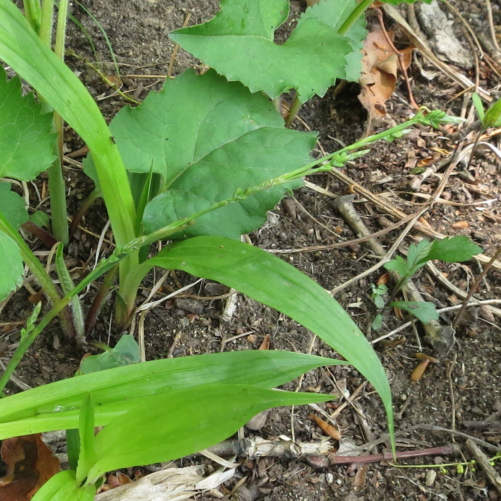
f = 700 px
**Give an estimate of the distance between the dry brown leaf at (379,71) and the narrow grass-like leaf at (137,384).**
235 millimetres

**The small seedling at (414,265) is how far from the camera?**
325 millimetres

**Determine the distance from the decaying wood piece at (146,496) to the small seedling at (414,265).**
161 millimetres

**Work out how far the narrow grass-like leaf at (137,384) is from the camera's viewpoint.**
248 millimetres

**How far is pixel (154,8) to pixel (161,158)?**
117 millimetres

**What's the distance from my viewpoint to the dry brown leaf at (379,71)?**
380 millimetres

**Estimate, in the real 3D scene, the distance from pixel (91,444) to pixel (465,326).**
201 millimetres

**How do the decaying wood piece at (146,496) and pixel (154,8) compare, which is closer to the camera?**
the decaying wood piece at (146,496)

